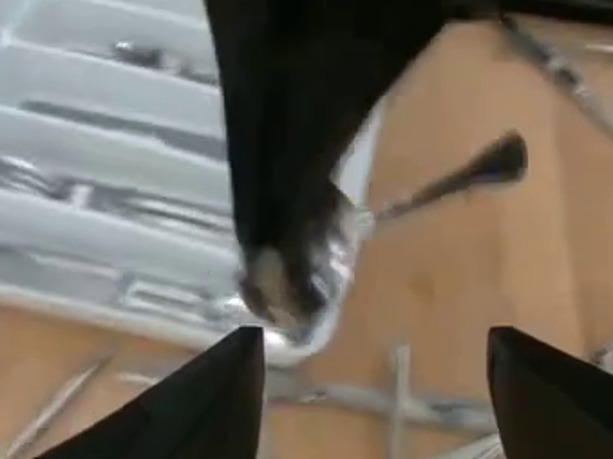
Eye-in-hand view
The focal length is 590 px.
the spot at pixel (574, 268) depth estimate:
37.8cm.
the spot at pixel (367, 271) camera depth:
37.0cm.
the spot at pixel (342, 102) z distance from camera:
12.6cm.
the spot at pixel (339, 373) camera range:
33.0cm.
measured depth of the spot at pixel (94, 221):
33.5cm.
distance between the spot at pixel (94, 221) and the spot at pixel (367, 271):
16.5cm.
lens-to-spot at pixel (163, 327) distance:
31.5cm.
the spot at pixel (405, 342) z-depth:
34.3cm.
